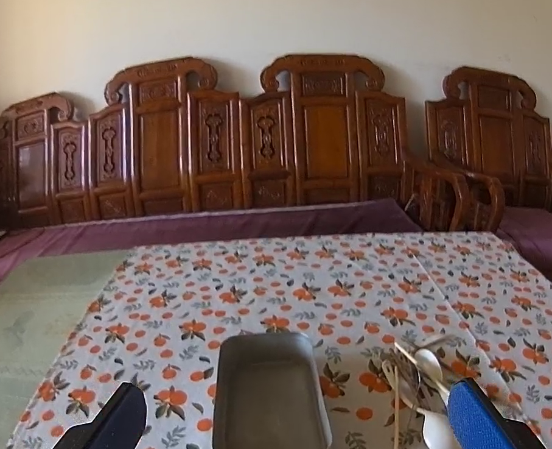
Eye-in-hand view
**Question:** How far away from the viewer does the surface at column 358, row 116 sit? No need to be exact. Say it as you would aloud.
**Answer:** one hundred fifty-three centimetres

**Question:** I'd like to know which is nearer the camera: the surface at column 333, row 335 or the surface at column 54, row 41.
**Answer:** the surface at column 333, row 335

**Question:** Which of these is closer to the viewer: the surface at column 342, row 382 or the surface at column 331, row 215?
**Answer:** the surface at column 342, row 382

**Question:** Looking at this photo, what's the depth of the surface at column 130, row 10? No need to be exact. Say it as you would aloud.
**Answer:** one hundred forty-four centimetres

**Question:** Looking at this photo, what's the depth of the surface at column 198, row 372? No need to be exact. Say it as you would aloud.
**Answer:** fifty centimetres

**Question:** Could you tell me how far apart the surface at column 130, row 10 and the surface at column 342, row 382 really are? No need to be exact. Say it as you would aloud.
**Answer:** one hundred seventy-four centimetres

